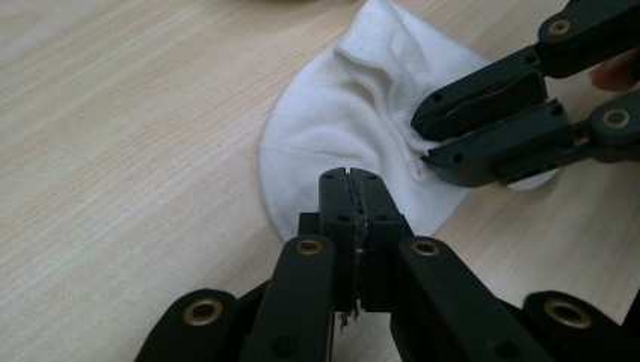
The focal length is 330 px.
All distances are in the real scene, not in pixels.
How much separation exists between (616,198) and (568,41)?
73 mm

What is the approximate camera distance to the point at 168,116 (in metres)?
0.122

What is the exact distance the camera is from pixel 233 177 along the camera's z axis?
0.114m

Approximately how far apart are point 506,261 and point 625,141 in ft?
0.169

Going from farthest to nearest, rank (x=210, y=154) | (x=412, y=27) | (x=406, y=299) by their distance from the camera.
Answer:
(x=412, y=27)
(x=210, y=154)
(x=406, y=299)

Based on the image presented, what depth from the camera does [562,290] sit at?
11.0 cm

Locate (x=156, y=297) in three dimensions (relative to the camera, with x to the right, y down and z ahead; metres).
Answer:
(-0.048, 0.035, 0.096)

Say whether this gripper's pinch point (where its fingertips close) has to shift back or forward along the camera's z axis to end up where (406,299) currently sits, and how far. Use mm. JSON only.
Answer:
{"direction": "back", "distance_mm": 47}

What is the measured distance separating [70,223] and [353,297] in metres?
0.091

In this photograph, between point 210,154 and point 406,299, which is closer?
point 406,299

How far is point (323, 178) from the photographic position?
88mm

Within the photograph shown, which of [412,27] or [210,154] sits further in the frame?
[412,27]

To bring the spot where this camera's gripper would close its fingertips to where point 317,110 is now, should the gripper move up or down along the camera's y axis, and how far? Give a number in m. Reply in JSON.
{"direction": "up", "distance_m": 0.030}

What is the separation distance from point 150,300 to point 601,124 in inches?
5.09

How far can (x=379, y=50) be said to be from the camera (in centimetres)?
10.6

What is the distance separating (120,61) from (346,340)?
134mm

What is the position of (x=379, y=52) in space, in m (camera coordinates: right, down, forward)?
(0.020, -0.042, 0.106)

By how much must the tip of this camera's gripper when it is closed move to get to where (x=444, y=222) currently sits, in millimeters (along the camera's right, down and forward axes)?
(33, 8, 1)

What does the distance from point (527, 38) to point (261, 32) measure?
0.131 metres

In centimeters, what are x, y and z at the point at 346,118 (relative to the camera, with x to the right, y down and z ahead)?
(1.0, -2.2, 11.5)

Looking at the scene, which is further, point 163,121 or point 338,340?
point 163,121

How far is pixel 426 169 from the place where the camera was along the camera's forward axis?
4.39 inches

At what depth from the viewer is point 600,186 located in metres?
0.130

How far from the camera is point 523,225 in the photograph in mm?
118

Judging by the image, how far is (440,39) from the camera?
147mm

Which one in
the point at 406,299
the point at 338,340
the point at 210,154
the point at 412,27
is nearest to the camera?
the point at 406,299

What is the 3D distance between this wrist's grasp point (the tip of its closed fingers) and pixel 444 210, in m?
0.034
